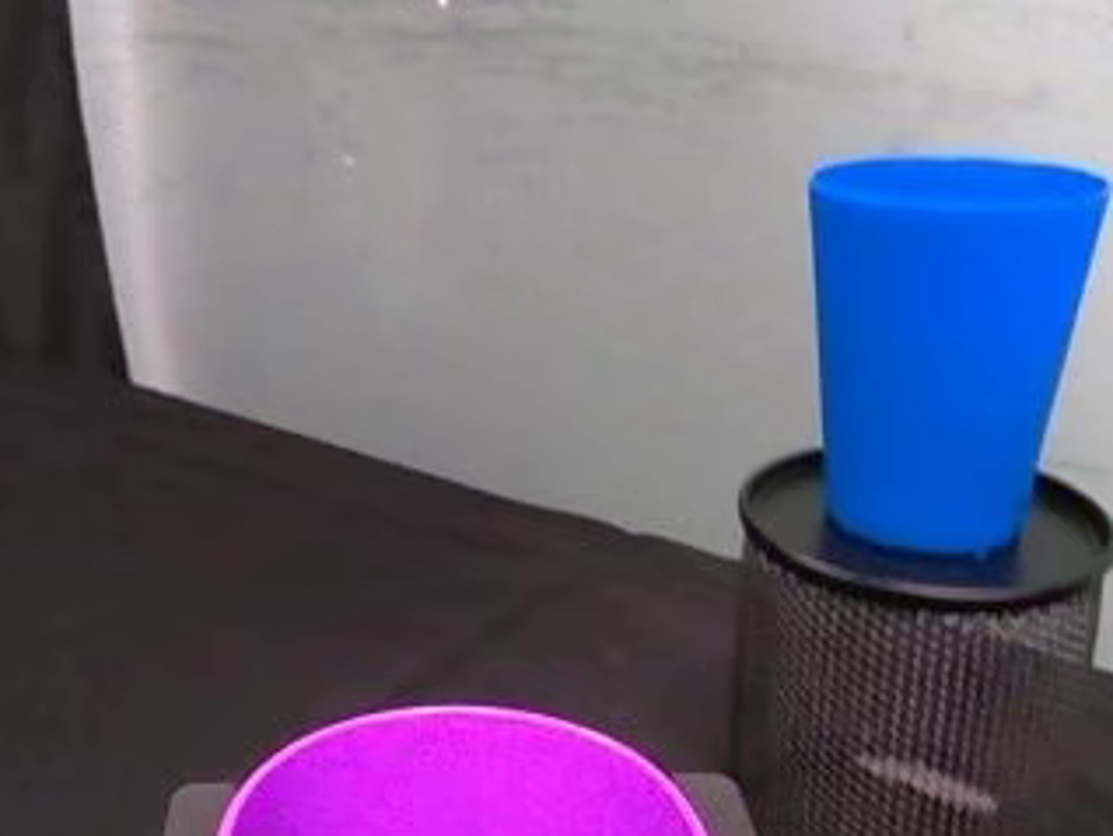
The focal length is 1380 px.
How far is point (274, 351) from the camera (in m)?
1.09
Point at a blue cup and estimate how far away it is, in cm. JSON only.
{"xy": [953, 257], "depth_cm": 28.2}
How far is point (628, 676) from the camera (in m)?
0.44
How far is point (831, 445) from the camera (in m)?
0.32
